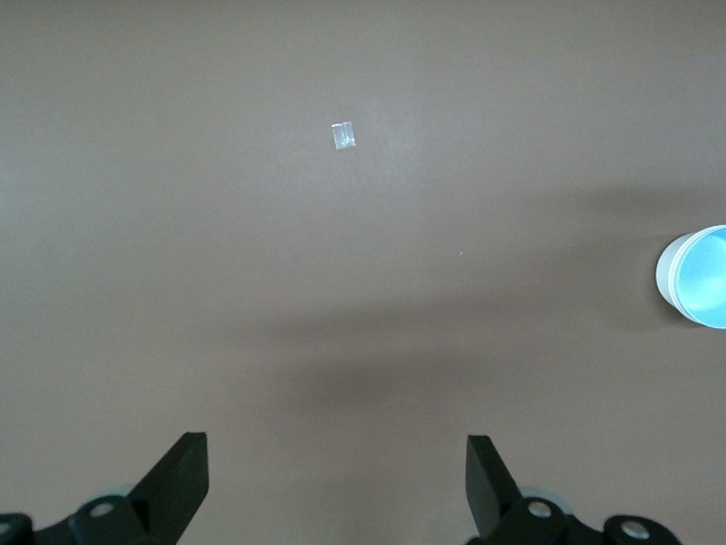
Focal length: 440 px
How far is it from the point at (x=692, y=412) over to the point at (x=661, y=72), in cm?

43.1 centimeters.

Give an estimate of the distance between the point at (x=359, y=312) and the point at (x=689, y=454). I need it in cm.

48.1 centimeters.

From where this photo was taken, how far away is the point at (x=689, y=454), in cm?

58.2 centimeters.

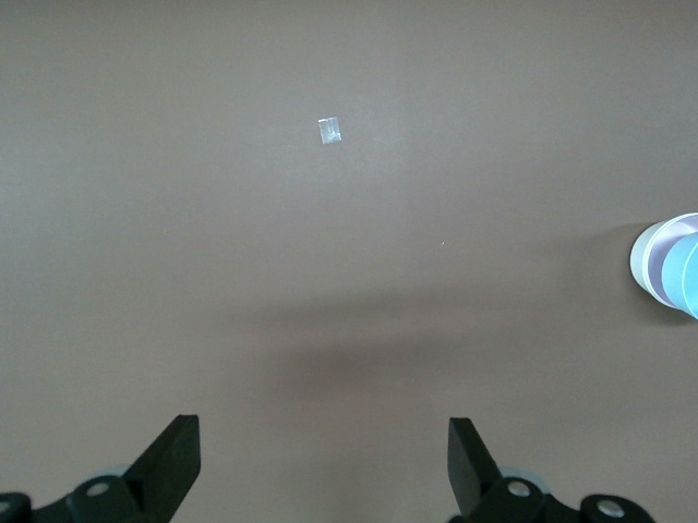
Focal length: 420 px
How far is it from the point at (x=309, y=141) over to the point at (x=485, y=263), in cm?

27.7 centimeters.

Give an estimate of the distance between the point at (x=283, y=130) and the point at (x=506, y=56). I need it in cm.

28.9 centimeters.

From where this photo was taken, how far away is the point at (x=506, y=56), in cm?

51.3 centimeters.

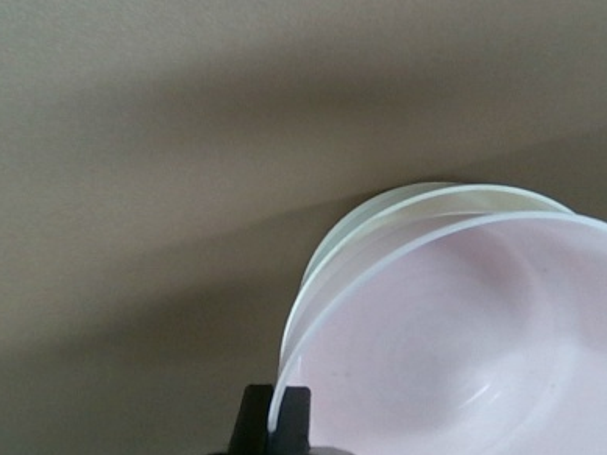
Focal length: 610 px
How far is it from the point at (x=404, y=211) over to the point at (x=189, y=2), in cm?

9.8 centimeters.

Give an estimate of the distance between the point at (x=548, y=278) and the point at (x=595, y=338). I need it in cm.

2.3 centimeters.

From where this photo was taken, how far away is the point at (x=481, y=167), in cm?

22.5 centimeters.

